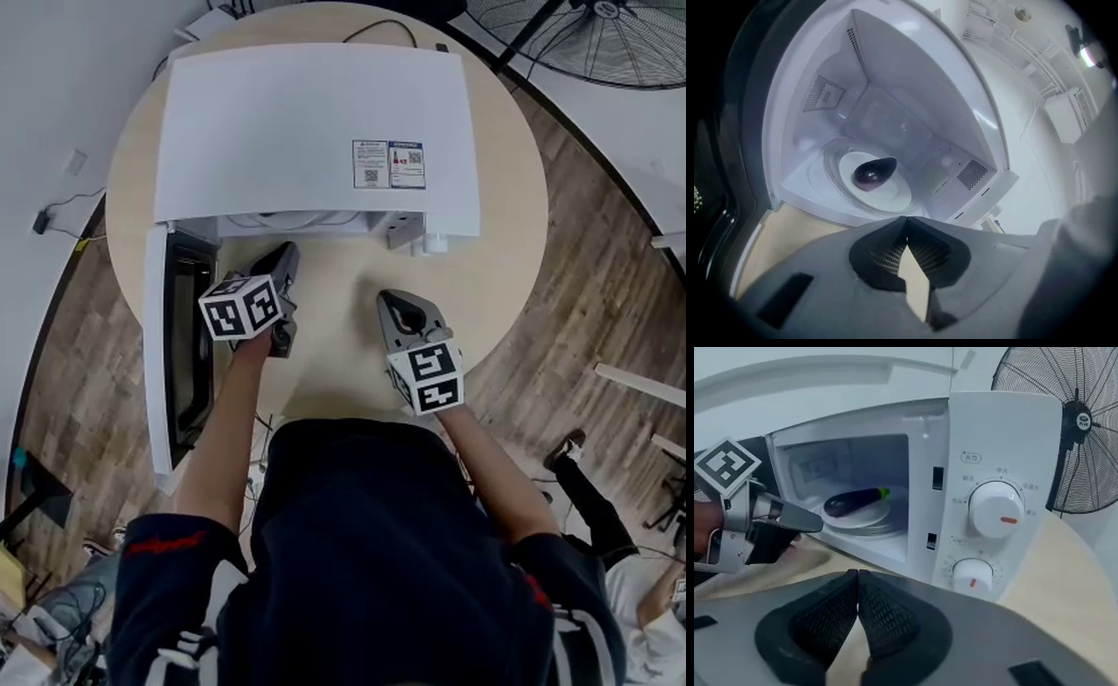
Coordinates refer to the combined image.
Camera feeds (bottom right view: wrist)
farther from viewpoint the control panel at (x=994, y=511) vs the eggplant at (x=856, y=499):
the eggplant
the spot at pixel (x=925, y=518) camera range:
19.5 cm
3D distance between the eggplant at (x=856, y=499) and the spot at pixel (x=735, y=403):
111.8 cm
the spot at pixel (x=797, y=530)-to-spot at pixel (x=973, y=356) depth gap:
83.3 cm
